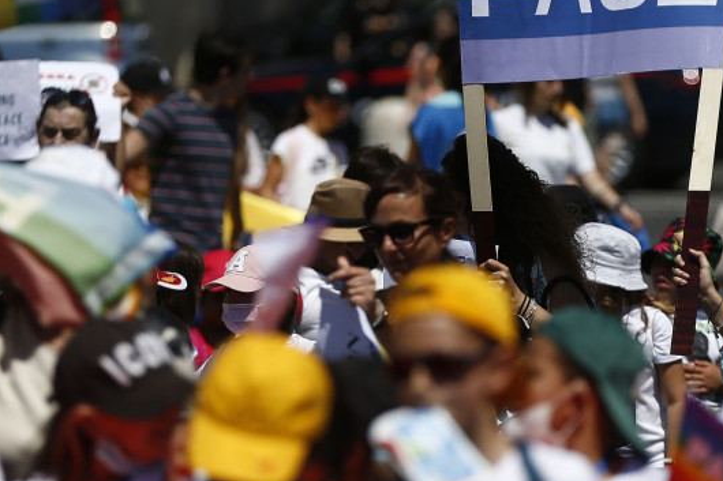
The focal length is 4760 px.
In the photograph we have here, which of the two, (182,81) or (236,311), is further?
(182,81)

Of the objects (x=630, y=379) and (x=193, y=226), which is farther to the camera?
(x=193, y=226)

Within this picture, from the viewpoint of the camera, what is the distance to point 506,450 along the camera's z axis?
24.6 ft

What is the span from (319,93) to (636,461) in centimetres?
1260

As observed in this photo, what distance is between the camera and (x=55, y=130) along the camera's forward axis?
15410 millimetres

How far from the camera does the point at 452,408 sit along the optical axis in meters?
7.41

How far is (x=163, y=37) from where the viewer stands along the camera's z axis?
4722 cm

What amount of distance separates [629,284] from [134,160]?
5935 mm

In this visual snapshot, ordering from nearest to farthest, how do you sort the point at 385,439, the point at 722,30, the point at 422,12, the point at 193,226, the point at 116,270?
the point at 385,439
the point at 116,270
the point at 722,30
the point at 193,226
the point at 422,12

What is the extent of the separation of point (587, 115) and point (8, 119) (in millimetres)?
21354

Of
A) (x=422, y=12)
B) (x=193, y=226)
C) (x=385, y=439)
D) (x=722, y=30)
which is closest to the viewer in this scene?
(x=385, y=439)

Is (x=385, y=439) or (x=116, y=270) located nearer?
(x=385, y=439)

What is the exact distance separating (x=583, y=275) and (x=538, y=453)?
5032 mm

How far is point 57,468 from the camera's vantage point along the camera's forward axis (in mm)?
8480

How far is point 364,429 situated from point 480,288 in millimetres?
407

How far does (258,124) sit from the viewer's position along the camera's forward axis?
36972 mm

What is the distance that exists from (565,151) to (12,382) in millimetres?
11755

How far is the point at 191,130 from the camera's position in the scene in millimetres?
18573

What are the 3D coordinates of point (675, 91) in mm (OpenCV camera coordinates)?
(2488, -1177, 37584)

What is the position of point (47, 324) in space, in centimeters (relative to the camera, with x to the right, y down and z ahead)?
(-58, 16, 883)

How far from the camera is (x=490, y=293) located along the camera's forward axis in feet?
25.1

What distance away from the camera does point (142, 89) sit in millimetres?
21096

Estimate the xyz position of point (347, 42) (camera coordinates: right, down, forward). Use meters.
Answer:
(-0.12, -1.62, 38.97)
